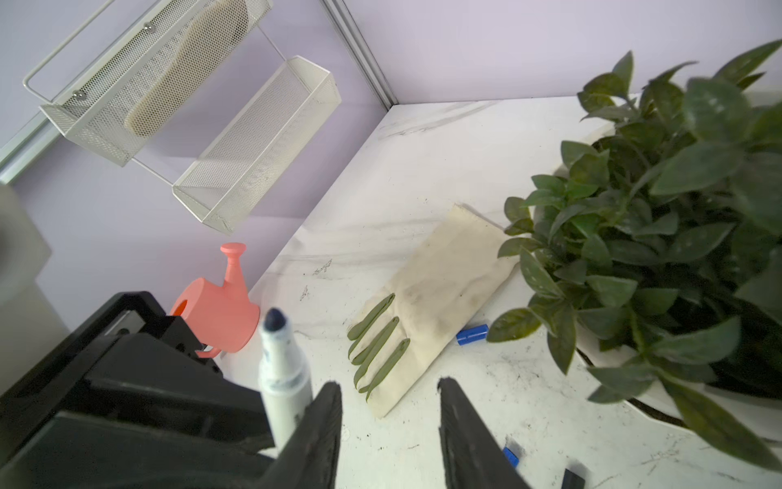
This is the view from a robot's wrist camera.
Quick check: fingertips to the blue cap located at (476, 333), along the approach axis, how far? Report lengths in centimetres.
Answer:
The fingertips would draw even with the blue cap located at (476, 333) after a forward move of 15.3 centimetres.
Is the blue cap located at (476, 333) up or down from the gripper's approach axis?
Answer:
In the gripper frame, pointing straight at the blue cap located at (476, 333) requires the gripper to move down.
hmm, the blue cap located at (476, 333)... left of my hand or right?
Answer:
The blue cap located at (476, 333) lies to the gripper's right.
